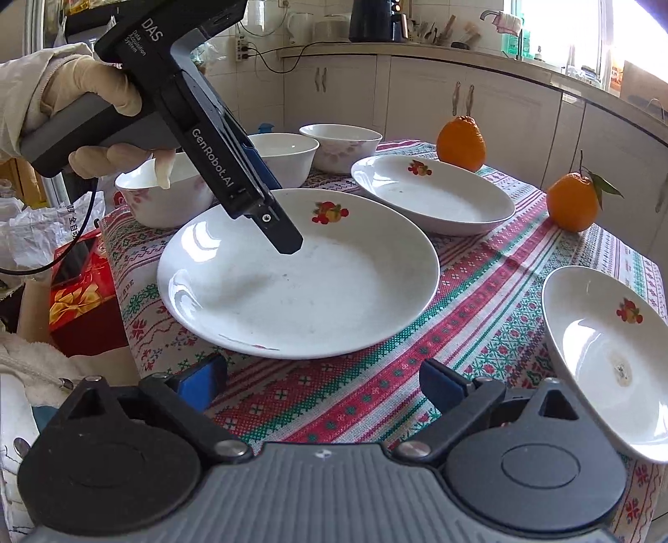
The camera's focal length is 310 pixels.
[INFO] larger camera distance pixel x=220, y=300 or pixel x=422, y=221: pixel x=422, y=221
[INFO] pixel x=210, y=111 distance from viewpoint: 13.7 centimetres
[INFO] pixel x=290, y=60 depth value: 150.7 centimetres
